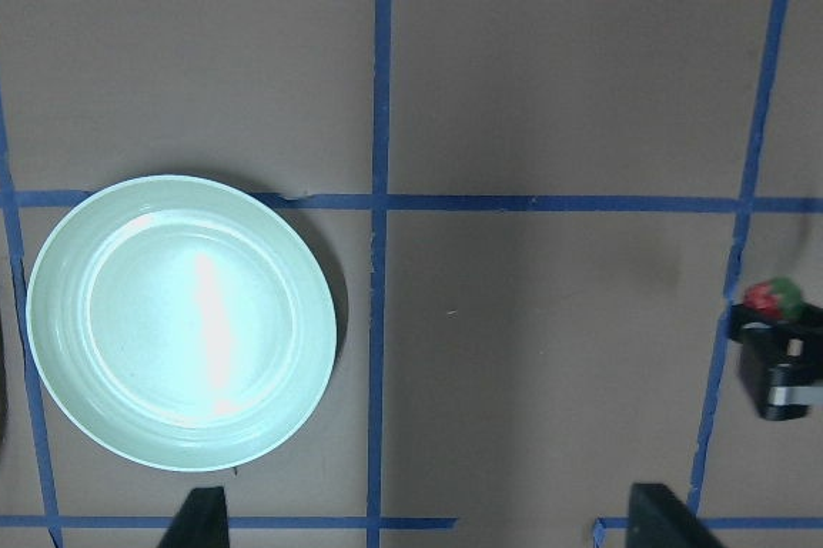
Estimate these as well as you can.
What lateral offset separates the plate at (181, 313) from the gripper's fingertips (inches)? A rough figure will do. 6 left
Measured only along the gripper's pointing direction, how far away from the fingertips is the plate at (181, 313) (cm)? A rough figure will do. 29
